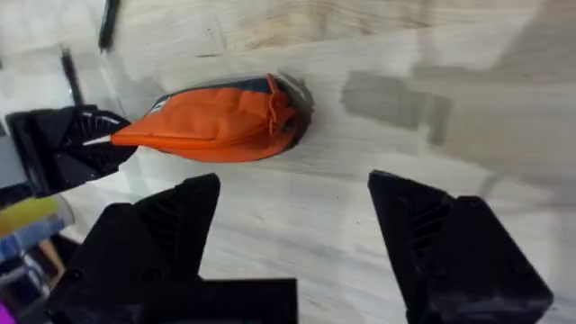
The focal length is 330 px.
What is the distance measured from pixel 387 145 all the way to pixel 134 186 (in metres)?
0.481

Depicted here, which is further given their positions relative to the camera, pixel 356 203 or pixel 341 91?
pixel 356 203

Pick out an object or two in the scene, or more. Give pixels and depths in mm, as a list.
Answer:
- pouch [211, 121]: 292 mm

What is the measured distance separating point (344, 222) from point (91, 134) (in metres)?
0.309

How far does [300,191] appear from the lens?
1.234 ft

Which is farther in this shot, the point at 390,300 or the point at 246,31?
the point at 390,300

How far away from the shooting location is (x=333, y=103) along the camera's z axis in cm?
30.7

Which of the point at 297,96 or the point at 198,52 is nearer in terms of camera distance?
the point at 297,96

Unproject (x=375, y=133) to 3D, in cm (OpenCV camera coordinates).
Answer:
(7.5, -2.1, 29.6)

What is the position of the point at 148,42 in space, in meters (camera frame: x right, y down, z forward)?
(-0.178, -0.143, 0.409)

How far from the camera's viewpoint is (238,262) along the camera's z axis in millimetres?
510

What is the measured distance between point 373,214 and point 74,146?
1.143 feet

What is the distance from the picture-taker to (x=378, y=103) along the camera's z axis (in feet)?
0.930

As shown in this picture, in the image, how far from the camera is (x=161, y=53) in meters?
0.406

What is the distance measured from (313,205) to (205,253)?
0.270 metres

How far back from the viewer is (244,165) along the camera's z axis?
0.408 meters

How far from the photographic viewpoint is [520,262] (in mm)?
107

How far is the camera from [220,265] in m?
0.543
